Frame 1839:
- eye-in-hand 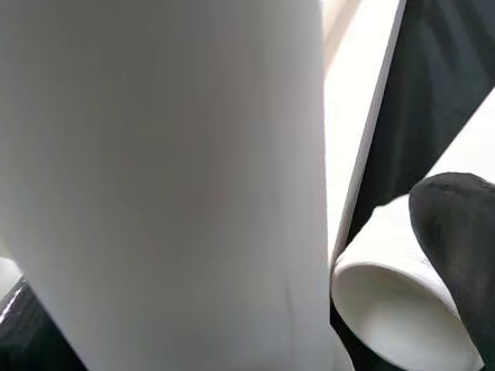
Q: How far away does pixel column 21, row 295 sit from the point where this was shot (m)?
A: ~0.065 m.
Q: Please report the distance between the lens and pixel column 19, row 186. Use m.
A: ~0.051 m.
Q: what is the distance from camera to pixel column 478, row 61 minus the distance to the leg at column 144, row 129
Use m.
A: ~0.263 m.
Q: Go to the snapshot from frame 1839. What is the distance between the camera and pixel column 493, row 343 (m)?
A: ~0.069 m.
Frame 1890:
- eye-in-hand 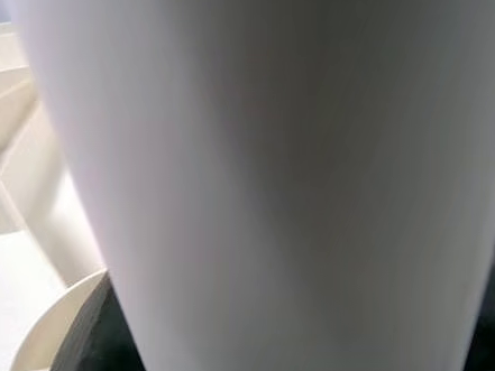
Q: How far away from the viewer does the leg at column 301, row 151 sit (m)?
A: ~0.049 m.
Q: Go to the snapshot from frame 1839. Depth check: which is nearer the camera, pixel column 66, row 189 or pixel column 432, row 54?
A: Pixel column 66, row 189.
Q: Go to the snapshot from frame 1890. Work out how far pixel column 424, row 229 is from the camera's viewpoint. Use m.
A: ~0.057 m.
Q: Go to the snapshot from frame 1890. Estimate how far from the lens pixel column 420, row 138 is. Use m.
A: ~0.050 m.
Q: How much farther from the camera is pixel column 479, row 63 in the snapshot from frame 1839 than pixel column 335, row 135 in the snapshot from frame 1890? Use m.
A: 0.261 m.
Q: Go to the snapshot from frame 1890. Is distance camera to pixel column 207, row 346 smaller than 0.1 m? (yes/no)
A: Yes.
